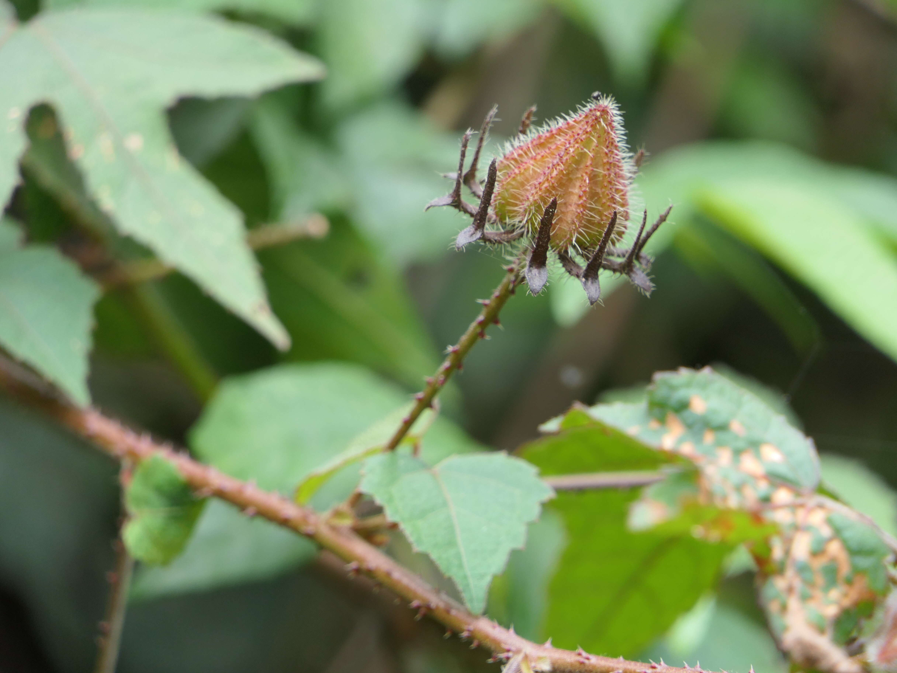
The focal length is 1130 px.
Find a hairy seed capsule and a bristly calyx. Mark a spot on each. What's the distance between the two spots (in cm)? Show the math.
Hairy seed capsule: at (570, 177), depth ~ 12.5 cm
Bristly calyx: at (558, 197), depth ~ 12.3 cm
Offset in the image plane ~ 0.3 cm
Depth offset = 12.5 - 12.3 = 0.2 cm
Total distance = sqrt(offset in the image plane**2 + depth offset**2) = sqrt(0.3**2 + 0.2**2) = 0.4 cm
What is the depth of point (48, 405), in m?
0.161
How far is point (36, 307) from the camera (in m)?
0.153
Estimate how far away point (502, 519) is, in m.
0.129
